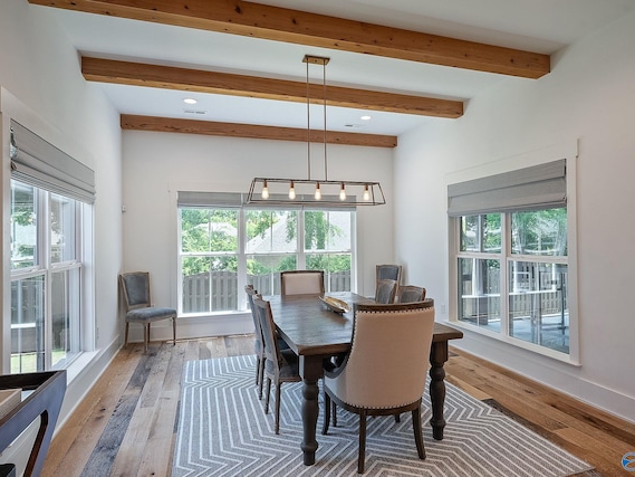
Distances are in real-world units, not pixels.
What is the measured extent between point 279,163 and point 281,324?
327 cm

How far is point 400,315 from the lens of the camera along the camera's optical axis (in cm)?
207

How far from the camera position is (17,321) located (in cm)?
250

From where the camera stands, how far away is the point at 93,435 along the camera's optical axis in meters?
2.70

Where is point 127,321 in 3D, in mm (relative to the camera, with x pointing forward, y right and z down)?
(4613, -2220, 971)

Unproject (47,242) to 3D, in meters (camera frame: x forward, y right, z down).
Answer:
(2.89, -1.97, 0.03)

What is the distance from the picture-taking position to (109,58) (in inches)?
135

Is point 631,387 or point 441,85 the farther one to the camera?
point 441,85

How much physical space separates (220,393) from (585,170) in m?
3.55

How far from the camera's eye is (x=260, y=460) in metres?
2.35

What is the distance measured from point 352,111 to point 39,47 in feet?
10.3

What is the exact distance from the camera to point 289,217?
574cm

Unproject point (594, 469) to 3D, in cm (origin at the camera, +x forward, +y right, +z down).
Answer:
(213, 158, 132)

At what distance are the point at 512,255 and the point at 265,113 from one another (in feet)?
10.9

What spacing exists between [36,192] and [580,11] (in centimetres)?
403

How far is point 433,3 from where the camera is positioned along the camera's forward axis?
8.35 ft

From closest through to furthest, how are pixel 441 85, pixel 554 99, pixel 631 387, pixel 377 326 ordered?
pixel 377 326 → pixel 631 387 → pixel 554 99 → pixel 441 85

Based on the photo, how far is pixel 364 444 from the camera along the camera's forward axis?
7.24 ft

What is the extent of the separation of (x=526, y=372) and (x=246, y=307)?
3.61 metres

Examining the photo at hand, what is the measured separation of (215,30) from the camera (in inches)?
104

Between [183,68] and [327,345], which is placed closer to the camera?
[327,345]

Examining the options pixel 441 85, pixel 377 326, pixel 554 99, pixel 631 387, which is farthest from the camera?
pixel 441 85

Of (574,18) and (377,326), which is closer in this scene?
(377,326)
